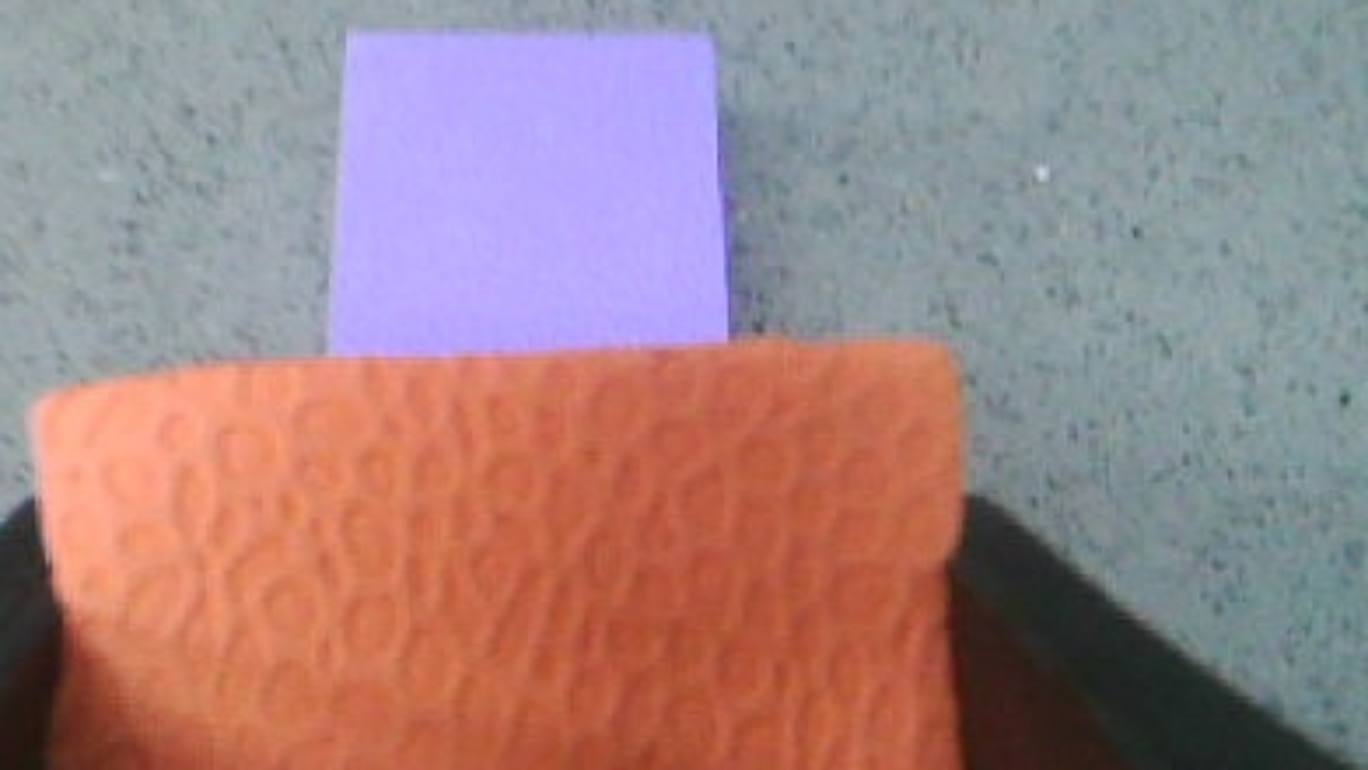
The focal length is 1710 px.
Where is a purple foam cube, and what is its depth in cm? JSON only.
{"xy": [526, 173], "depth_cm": 26.9}
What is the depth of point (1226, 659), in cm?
29.1
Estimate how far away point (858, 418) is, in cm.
10.5
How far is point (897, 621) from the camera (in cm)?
10.3
